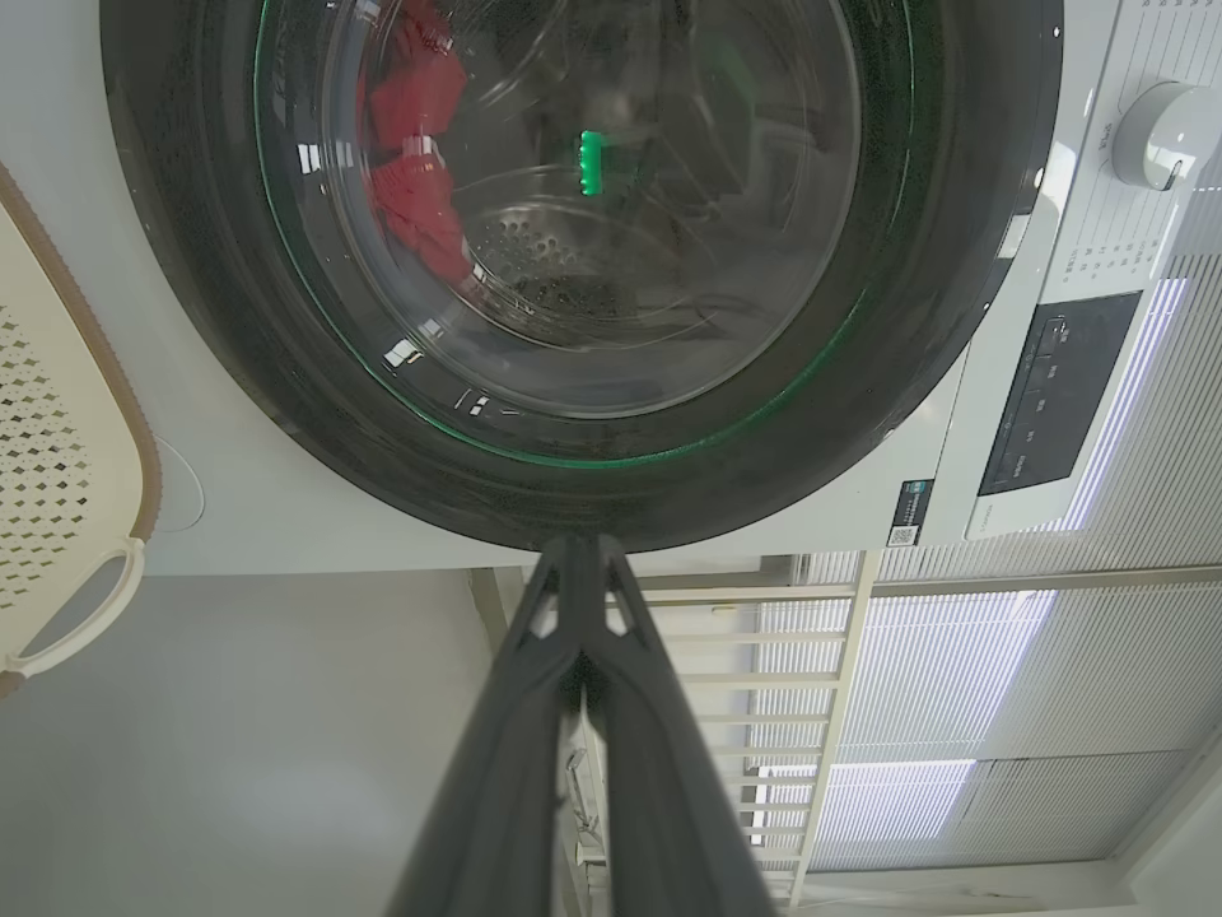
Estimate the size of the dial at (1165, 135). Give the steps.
Real size ~ 5.9 cm
Opposite edges: (1142, 188), (1189, 85)
Size in pixels = sqrt((1189 - 1142)**2 + (188 - 85)**2) = 113 px
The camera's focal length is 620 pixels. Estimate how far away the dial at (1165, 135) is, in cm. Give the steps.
Depth = focal length * real size / size in pixels = 620 * 5.9 / 113 = 32.4 cm
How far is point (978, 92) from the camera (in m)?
0.28
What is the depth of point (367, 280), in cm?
39.4
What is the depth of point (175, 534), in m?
0.48
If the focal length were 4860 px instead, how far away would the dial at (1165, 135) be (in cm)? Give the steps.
Depth = focal length * real size / size in pixels = 4860 * 5.9 / 113 = 253.8 cm
